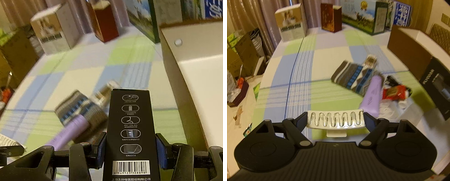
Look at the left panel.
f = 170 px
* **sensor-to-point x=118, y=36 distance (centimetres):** 65.5
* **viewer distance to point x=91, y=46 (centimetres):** 66.9
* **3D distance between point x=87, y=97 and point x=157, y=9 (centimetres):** 32.8
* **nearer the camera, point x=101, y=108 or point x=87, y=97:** point x=101, y=108
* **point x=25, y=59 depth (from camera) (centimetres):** 131.7
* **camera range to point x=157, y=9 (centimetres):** 46.4
